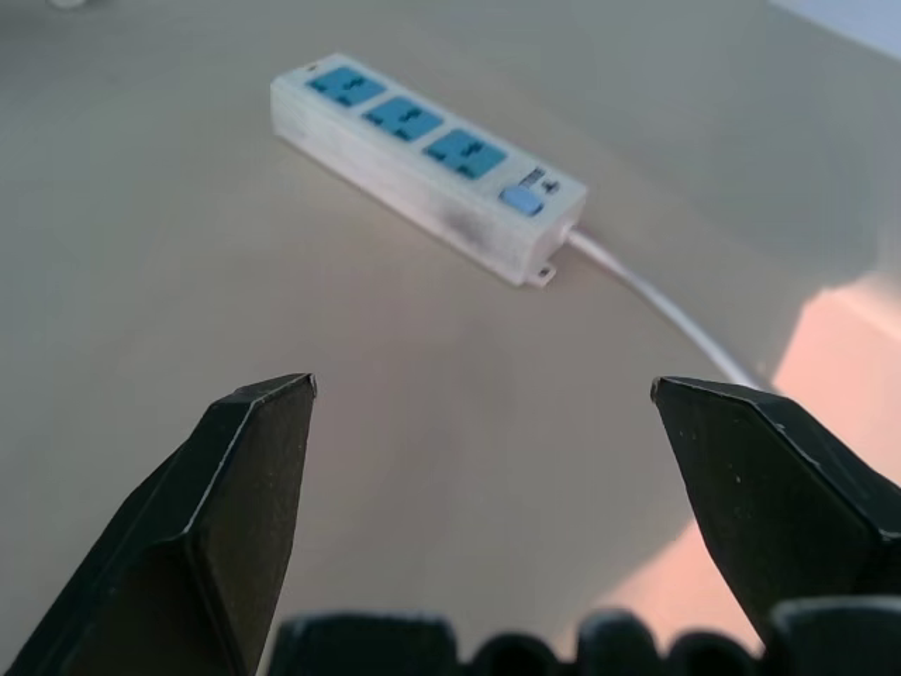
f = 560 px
| the strip major axis length | 0.179m |
| width of the strip | 0.062m |
